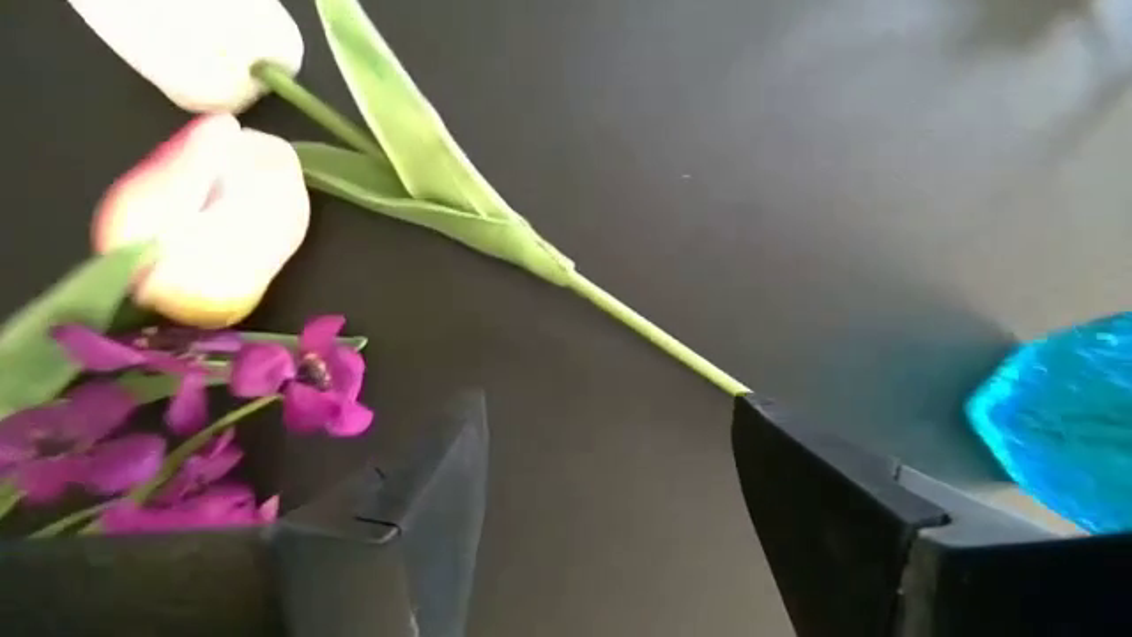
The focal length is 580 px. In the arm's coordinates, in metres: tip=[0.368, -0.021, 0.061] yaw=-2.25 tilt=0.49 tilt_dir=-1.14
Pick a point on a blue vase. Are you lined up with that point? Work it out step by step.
Blue vase: at (1062, 416)
Spot straight below the gripper: (560, 396)
Gap right in the image ≈ 0.147 m
Gap up in the image ≈ -0.006 m
Image right, in the arm's axes = (cos(yaw), sin(yaw)) = (cos(-2.25), sin(-2.25)) = (-0.628, -0.778)
Image up, in the arm's axes = (-sin(yaw), cos(yaw)) = (0.778, -0.628)
Move = gap right × image right + gap up × image up = 0.147 × (-0.628, -0.778) + (-0.006) × (0.778, -0.628) = (-0.097, -0.111) m
Goal = tip + move = (0.368, -0.021) + (-0.097, -0.111) = (0.271, -0.132) m
Length of the move = √((-0.097)² + (-0.111)²) = 0.147 m
Lined up (within 0.02 m)? 0.147 ≥ 0.02, so no
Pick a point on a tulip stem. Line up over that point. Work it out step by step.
Tulip stem: at (653, 333)
Spot straight below the gripper: (560, 396)
Gap right in the image ≈ 0.031 m
Gap up in the image ≈ 0.020 m
Image right, in the arm's axes = (cos(yaw), sin(yaw)) = (cos(-2.25), sin(-2.25)) = (-0.628, -0.778)
Image up, in the arm's axes = (-sin(yaw), cos(yaw)) = (0.778, -0.628)
Move = gap right × image right + gap up × image up = 0.031 × (-0.628, -0.778) + 0.020 × (0.778, -0.628) = (-0.004, -0.037) m
Goal = tip + move = (0.368, -0.021) + (-0.004, -0.037) = (0.364, -0.058) m
Length of the move = √((-0.004)² + (-0.037)²) = 0.037 m
Lined up to begin with (within 0.02 m)? 0.037 ≥ 0.02, so no
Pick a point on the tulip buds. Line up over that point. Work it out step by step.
Tulip buds: at (202, 209)
Spot straight below the gripper: (560, 396)
Gap right in the image ≈ -0.090 m
Gap up in the image ≈ 0.046 m
Image right, in the arm's axes = (cos(yaw), sin(yaw)) = (cos(-2.25), sin(-2.25)) = (-0.628, -0.778)
Image up, in the arm's axes = (-sin(yaw), cos(yaw)) = (0.778, -0.628)
Move = gap right × image right + gap up × image up = -0.090 × (-0.628, -0.778) + 0.046 × (0.778, -0.628) = (0.092, 0.041) m
Goal = tip + move = (0.368, -0.021) + (0.092, 0.041) = (0.460, 0.020) m
Length of the move = √(0.092² + 0.041²) = 0.101 m
Lined up to begin with (within 0.02 m)? 0.101 ≥ 0.02, so no
